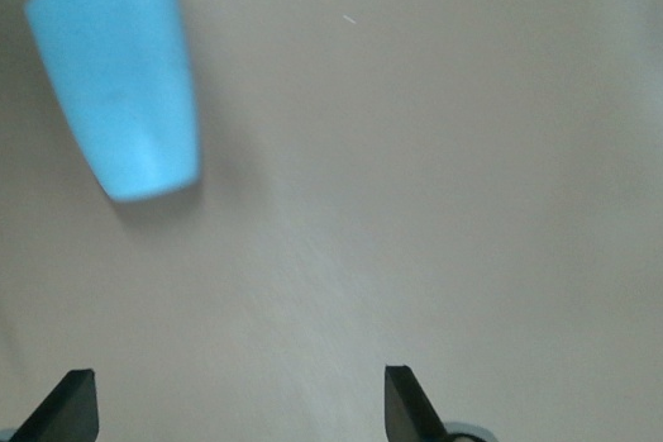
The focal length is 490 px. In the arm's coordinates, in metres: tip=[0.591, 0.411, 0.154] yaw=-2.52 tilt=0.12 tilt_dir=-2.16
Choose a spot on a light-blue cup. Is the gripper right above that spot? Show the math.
Light-blue cup: at (109, 31)
Spot straight below the gripper: (228, 272)
Gap right in the image ≈ -0.055 m
Gap up in the image ≈ 0.134 m
Image right, in the arm's axes = (cos(yaw), sin(yaw)) = (cos(-2.52), sin(-2.52)) = (-0.813, -0.582)
Image up, in the arm's axes = (-sin(yaw), cos(yaw)) = (0.582, -0.813)
Move = gap right × image right + gap up × image up = -0.055 × (-0.813, -0.582) + 0.134 × (0.582, -0.813) = (0.123, -0.077) m
Target = tip + move = (0.591, 0.411) + (0.123, -0.077) = (0.714, 0.334) m
Distance to move = √(0.123² + (-0.077)²) = 0.145 m
Lined up (within 0.02 m)? 0.145 ≥ 0.02, so no
